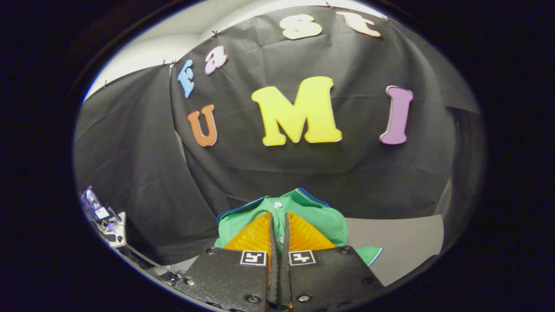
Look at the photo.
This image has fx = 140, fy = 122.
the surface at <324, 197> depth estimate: 70.8 cm.
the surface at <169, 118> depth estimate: 83.5 cm.
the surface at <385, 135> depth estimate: 44.9 cm.
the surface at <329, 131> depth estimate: 54.6 cm.
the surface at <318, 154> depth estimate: 61.8 cm.
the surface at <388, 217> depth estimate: 58.9 cm.
